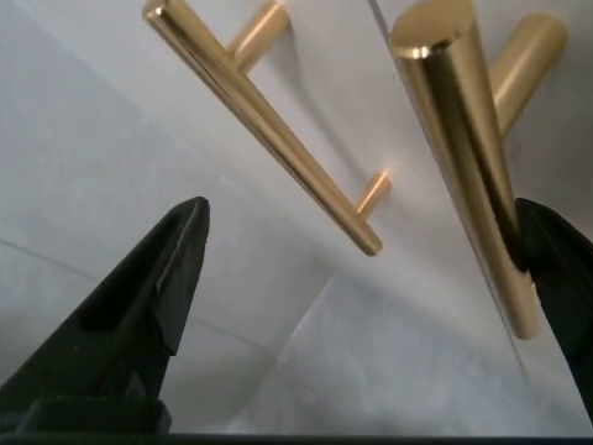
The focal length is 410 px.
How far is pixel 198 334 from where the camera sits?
736 mm

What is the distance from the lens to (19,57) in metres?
0.458

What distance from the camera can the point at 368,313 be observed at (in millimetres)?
823

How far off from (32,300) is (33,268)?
0.046 meters

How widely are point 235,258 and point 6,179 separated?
0.338 meters

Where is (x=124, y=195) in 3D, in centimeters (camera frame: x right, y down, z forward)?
(-23.3, -3.6, 57.1)

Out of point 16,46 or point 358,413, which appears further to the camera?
point 358,413

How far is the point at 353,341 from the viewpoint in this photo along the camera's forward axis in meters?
0.812

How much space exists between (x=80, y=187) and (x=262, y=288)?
1.194 feet

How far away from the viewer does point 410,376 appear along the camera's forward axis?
0.722 meters

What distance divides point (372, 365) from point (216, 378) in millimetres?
302

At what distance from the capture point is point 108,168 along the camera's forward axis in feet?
1.810

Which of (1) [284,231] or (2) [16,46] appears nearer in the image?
(2) [16,46]

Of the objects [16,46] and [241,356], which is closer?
[16,46]

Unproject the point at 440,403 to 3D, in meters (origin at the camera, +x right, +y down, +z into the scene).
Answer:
(0.247, 0.311, 0.675)

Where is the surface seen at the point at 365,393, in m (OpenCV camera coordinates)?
(0.130, 0.322, 0.754)

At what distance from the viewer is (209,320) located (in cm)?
73.8

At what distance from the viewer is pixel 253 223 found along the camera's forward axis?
71.2 centimetres

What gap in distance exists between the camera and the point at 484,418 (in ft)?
2.067

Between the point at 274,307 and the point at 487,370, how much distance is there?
40.8 centimetres

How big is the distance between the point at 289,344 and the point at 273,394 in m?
0.107
